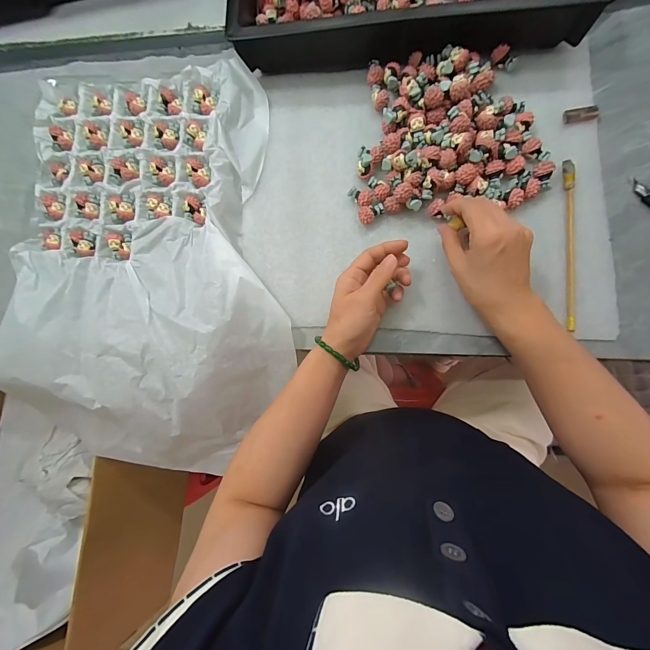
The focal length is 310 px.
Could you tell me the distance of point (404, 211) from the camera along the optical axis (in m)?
0.364

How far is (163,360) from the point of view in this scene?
35.6 cm

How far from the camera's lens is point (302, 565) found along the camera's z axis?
0.203m

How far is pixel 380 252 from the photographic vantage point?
32.2 cm

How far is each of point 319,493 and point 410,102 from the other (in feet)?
1.374

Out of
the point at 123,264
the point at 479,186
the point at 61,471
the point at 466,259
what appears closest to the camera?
the point at 466,259

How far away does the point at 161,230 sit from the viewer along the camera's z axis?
37.3 centimetres

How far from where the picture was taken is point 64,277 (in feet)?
1.242

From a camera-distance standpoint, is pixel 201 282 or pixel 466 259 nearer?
pixel 466 259

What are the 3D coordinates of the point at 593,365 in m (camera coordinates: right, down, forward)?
(0.233, 0.035, 0.271)

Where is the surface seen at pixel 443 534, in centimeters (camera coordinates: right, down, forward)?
(8.0, 14.1, 21.1)

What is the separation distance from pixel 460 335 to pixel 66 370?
0.459 meters

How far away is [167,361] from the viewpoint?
1.166 feet

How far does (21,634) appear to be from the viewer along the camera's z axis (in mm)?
475

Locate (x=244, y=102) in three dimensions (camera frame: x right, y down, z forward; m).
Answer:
(-0.100, -0.275, 0.387)

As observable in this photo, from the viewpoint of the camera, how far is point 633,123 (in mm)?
349

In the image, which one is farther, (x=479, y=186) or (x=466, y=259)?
(x=479, y=186)

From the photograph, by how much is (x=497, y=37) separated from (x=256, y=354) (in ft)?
1.593

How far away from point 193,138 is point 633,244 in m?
0.511

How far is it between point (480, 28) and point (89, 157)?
0.512 m

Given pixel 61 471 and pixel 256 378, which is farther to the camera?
pixel 61 471

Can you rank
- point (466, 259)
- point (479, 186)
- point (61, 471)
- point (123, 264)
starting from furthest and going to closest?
point (61, 471) → point (123, 264) → point (479, 186) → point (466, 259)

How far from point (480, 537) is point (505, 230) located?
9.27 inches
